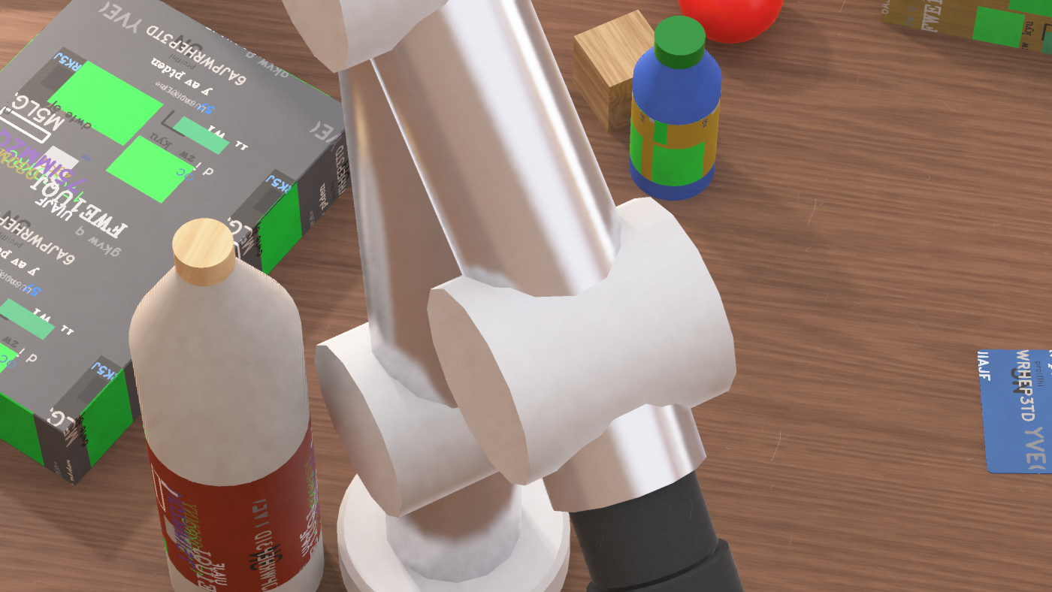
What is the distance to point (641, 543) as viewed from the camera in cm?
150.5

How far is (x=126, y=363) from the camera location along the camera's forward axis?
73.85 inches

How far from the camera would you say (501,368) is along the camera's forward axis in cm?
145.9

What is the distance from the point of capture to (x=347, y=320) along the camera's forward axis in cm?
196.3

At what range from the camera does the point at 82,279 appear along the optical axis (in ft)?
6.263

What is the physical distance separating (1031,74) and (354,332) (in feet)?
1.865

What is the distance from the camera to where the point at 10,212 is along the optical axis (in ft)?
6.354

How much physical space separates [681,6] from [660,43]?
14.7cm

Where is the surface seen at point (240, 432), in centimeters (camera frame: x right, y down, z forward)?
(-14.6, 6.9, 167.6)

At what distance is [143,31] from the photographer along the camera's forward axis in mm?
2016

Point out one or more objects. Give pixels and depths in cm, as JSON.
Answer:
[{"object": "bottle", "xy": [675, 113], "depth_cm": 194.2}]

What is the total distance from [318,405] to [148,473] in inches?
4.23

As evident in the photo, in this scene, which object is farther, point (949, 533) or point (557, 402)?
point (949, 533)

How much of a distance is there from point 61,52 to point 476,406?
58.4 cm

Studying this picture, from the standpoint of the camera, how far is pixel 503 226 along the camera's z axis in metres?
1.465

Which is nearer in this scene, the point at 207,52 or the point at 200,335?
the point at 200,335

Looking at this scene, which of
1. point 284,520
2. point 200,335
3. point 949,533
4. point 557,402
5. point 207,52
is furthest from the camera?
point 207,52

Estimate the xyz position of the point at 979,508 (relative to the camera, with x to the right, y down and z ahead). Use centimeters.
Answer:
(26.0, 12.2, 188.8)
